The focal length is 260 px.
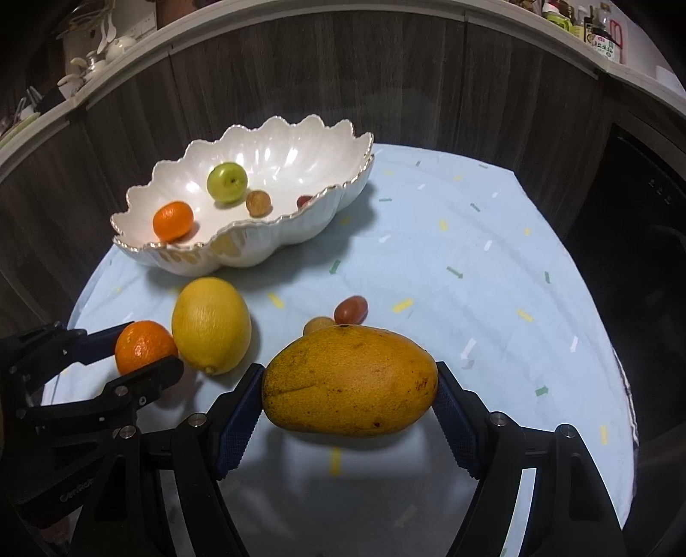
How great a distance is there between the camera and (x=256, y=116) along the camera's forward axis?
433mm

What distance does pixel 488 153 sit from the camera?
1.523 ft

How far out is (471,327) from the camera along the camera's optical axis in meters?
0.17

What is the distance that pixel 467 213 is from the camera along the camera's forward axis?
253mm

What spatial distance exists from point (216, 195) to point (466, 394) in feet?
0.96

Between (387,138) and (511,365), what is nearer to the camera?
(511,365)

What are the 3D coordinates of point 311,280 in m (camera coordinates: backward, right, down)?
(-0.205, -0.027, -0.012)

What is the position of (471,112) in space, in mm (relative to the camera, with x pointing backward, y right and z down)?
(-396, 253, -371)

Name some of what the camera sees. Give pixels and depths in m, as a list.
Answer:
- mango (350, 378): 0.092 m

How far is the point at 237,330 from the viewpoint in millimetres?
139

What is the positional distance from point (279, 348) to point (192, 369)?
67 mm

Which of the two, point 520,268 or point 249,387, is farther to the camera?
point 520,268

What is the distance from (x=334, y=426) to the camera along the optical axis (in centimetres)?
9.1

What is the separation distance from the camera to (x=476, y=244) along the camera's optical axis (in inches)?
8.68

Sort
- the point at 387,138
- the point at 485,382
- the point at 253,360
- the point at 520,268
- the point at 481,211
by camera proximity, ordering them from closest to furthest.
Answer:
the point at 485,382 → the point at 253,360 → the point at 520,268 → the point at 481,211 → the point at 387,138

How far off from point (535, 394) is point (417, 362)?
0.359 ft

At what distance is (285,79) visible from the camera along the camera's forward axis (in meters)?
0.37

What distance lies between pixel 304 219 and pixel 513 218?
0.752 feet
